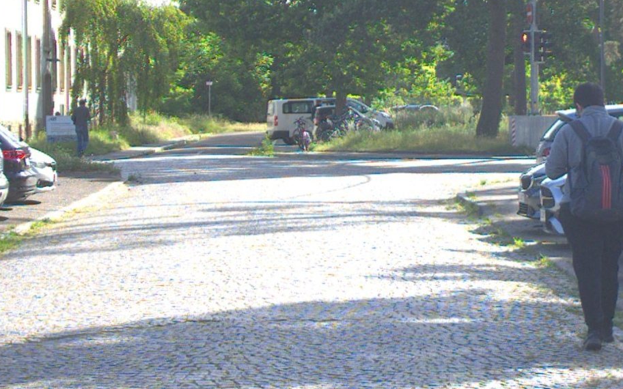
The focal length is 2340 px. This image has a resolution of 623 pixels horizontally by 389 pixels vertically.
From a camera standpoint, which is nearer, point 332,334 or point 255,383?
point 255,383

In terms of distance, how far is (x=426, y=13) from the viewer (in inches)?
2935

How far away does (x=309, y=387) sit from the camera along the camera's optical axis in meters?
12.6

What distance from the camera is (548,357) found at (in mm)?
14250

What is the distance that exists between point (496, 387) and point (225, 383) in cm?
147

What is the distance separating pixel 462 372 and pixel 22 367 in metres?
2.56

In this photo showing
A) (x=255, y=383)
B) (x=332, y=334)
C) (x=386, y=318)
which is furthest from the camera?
(x=386, y=318)

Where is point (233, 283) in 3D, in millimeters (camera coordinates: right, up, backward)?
(-646, -736, -19388)

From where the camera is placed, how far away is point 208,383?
41.6 ft

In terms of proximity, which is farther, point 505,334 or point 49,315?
point 49,315

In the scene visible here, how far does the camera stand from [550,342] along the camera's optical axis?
50.0ft

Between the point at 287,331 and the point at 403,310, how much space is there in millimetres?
2058

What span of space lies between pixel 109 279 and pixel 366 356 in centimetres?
673

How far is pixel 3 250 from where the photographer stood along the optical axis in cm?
2559

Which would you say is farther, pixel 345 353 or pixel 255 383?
pixel 345 353

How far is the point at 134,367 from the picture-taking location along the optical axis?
13530 millimetres

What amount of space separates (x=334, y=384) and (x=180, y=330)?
3368 millimetres

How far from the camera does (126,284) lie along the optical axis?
19537 millimetres

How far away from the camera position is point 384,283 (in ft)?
64.5

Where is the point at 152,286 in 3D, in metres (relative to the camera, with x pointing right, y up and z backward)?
(-1.32, -0.76, -19.47)

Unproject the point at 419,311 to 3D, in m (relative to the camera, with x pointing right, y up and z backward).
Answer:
(0.80, -0.86, -17.45)

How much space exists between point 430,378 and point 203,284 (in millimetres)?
6547

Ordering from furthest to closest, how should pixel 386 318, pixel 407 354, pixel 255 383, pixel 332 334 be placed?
pixel 386 318
pixel 332 334
pixel 407 354
pixel 255 383
